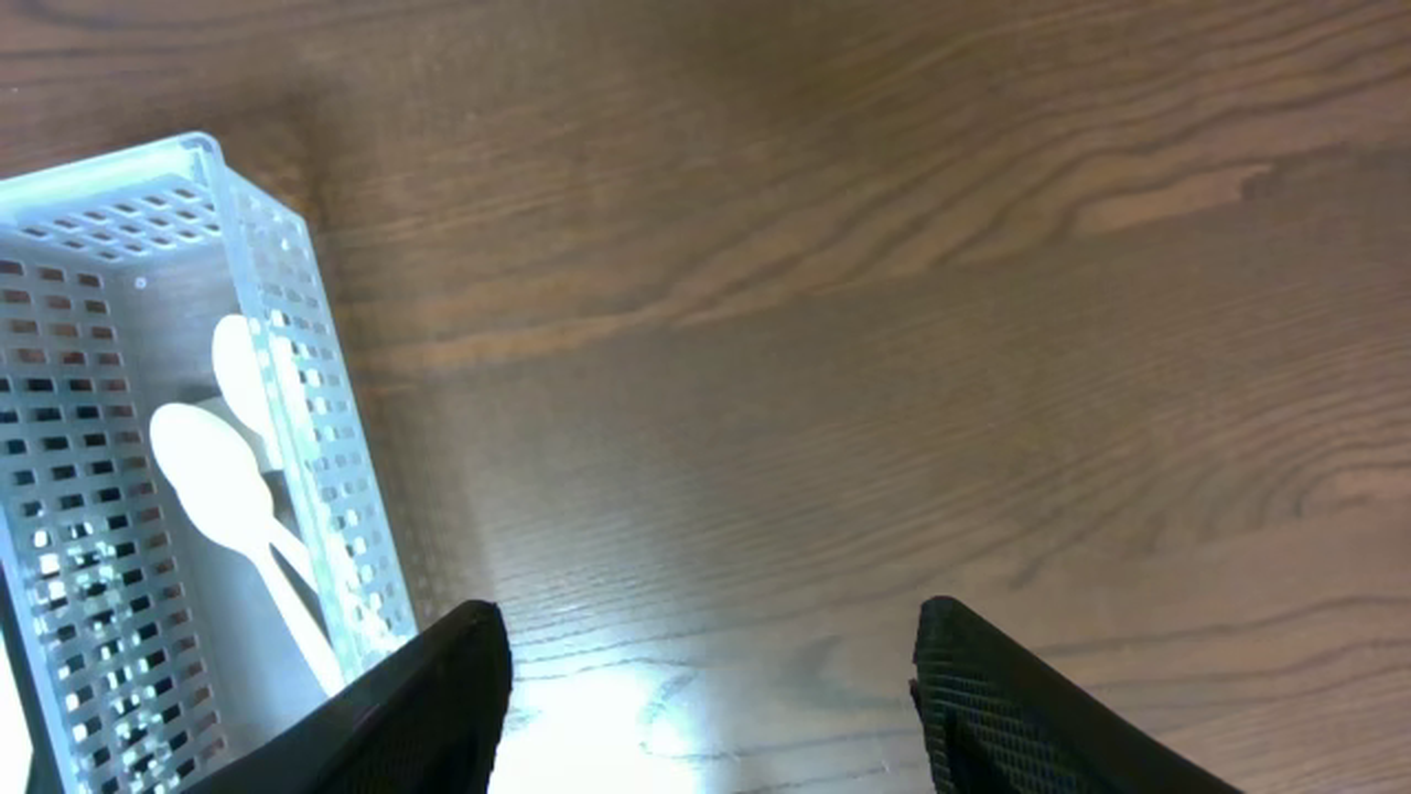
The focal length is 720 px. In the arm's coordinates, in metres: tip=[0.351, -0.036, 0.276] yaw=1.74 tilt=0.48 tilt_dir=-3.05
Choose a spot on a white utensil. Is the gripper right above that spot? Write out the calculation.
White utensil: at (203, 453)
Where the gripper would land: (678, 484)
Gap right in the image ≈ -0.237 m
Gap up in the image ≈ 0.015 m
Image right, in the arm's axes = (cos(yaw), sin(yaw)) = (cos(1.74), sin(1.74)) = (-0.168, 0.986)
Image up, in the arm's axes = (-sin(yaw), cos(yaw)) = (-0.986, -0.168)
Move = gap right * image right + gap up * image up = -0.237 * (-0.168, 0.986) + 0.015 * (-0.986, -0.168) = (0.025, -0.236) m
New position = tip + move = (0.351, -0.036) + (0.025, -0.236) = (0.376, -0.272) m
Distance to move = sqrt(0.025^2 + (-0.236)^2) = 0.237 m
Lined up (within 0.02 m)? 0.237 >= 0.02, so no
